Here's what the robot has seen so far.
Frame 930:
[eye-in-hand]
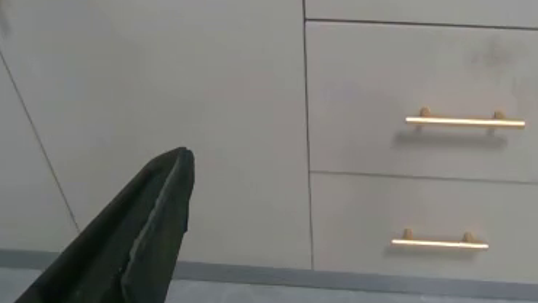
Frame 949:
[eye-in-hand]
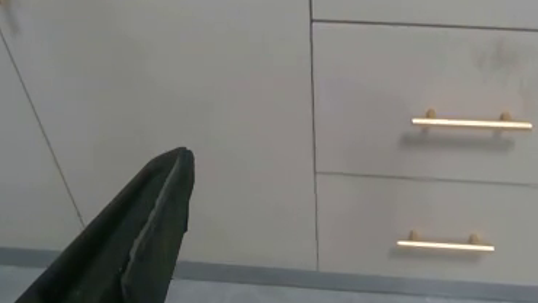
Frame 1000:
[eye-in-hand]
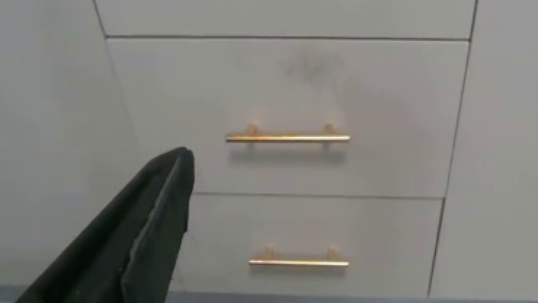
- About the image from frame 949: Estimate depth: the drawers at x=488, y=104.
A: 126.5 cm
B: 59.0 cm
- B
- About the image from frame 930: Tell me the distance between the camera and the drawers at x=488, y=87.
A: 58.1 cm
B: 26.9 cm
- A
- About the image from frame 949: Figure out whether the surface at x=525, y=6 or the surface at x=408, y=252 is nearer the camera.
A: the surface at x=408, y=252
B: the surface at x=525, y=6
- B
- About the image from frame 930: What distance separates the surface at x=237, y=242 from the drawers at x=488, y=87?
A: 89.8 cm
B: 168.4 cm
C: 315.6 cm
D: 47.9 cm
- D
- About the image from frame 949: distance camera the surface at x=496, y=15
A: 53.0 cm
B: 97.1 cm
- A
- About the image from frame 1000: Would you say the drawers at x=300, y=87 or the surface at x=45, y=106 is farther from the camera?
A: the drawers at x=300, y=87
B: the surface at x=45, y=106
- B
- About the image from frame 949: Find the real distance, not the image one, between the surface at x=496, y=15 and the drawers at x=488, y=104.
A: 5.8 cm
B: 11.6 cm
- B
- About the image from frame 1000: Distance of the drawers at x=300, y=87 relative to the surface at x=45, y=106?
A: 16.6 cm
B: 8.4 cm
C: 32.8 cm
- C
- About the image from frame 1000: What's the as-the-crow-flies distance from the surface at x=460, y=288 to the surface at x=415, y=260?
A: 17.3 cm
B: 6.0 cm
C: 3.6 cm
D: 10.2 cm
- D
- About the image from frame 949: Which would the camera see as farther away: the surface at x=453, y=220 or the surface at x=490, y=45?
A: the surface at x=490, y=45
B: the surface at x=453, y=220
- B
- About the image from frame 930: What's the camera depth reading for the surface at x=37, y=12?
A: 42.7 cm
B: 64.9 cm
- B
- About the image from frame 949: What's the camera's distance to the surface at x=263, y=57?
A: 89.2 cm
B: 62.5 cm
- B
